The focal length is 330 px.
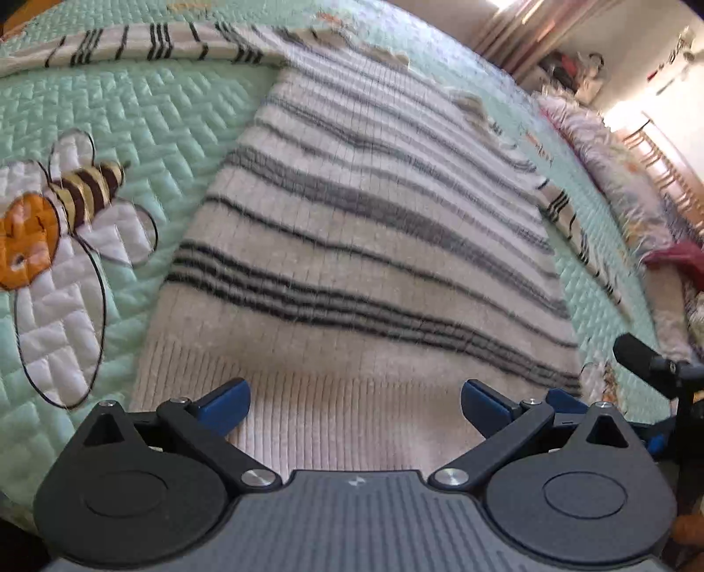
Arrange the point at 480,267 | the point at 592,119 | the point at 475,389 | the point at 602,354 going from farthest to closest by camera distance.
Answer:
the point at 592,119
the point at 602,354
the point at 480,267
the point at 475,389

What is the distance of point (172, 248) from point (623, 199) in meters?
1.295

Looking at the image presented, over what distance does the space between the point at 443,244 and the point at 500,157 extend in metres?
0.290

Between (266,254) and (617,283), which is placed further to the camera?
(617,283)

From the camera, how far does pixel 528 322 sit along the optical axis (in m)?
0.267

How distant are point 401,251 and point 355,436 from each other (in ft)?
0.414

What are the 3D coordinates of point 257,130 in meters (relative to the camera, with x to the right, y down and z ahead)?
(-0.072, -0.126, 0.207)

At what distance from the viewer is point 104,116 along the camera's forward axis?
0.168 m

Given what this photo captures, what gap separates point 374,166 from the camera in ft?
0.834

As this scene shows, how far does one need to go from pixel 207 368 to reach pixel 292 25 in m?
0.538

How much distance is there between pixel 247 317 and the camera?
15.7 cm

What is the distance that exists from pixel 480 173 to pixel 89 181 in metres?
0.393

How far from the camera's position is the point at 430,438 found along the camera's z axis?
175 mm

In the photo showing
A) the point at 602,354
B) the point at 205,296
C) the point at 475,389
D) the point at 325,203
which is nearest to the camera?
the point at 475,389

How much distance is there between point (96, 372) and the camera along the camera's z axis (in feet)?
0.373

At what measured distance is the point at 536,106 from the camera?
1.184m

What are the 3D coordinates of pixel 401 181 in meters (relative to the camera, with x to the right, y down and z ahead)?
(0.038, -0.103, 0.260)

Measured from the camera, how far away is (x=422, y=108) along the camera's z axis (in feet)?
1.233

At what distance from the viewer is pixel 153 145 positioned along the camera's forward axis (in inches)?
7.09

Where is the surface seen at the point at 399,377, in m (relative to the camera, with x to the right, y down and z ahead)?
(0.024, 0.041, 0.183)

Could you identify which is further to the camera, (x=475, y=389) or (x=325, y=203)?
(x=325, y=203)

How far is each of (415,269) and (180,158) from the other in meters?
0.182
